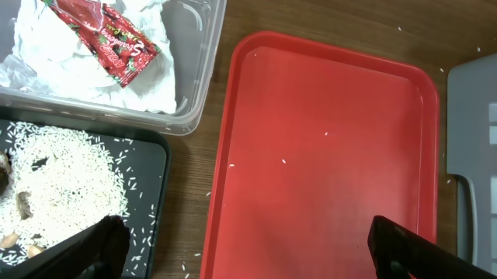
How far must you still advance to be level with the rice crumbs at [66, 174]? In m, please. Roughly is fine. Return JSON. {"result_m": 0.15}
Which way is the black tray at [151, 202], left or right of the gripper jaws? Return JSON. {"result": "left"}
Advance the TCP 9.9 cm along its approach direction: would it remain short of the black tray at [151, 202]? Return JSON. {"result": true}
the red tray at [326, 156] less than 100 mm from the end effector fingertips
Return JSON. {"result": false}
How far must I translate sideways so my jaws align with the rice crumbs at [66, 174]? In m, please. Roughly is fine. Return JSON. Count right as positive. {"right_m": -0.19}
